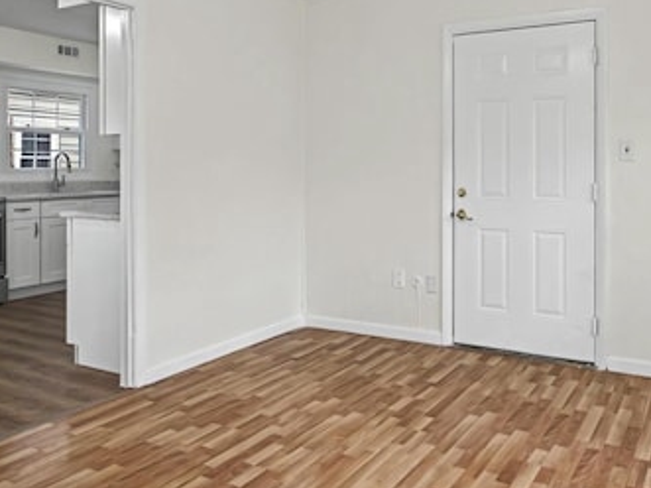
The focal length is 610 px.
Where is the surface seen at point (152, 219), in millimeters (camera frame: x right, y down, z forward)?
(-967, -156, 3742)

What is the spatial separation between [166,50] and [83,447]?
84.7 inches

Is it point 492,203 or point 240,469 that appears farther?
point 492,203

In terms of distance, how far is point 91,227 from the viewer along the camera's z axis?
403 cm

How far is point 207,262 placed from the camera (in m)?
4.11

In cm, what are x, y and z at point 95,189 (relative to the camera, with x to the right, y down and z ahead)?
(-250, -63, 731)

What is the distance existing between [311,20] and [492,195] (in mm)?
1970

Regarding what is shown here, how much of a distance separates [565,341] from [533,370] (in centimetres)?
30

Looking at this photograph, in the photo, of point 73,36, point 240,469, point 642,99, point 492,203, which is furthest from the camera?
point 73,36

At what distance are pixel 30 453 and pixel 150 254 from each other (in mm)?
1166

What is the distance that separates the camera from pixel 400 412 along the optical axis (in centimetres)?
317

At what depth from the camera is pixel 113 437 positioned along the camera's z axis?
3105mm

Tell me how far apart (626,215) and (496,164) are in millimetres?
890

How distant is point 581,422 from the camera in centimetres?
291

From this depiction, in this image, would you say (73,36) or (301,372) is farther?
(73,36)

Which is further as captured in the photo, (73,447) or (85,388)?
(85,388)

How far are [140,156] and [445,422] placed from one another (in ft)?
7.20

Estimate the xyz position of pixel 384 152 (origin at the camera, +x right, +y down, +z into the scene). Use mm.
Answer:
(438, -665, 4383)

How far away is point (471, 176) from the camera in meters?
4.02

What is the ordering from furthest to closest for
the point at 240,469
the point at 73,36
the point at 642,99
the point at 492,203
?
1. the point at 73,36
2. the point at 492,203
3. the point at 642,99
4. the point at 240,469

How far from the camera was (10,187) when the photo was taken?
22.3ft

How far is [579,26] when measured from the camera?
11.4ft

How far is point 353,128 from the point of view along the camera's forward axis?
14.8 feet
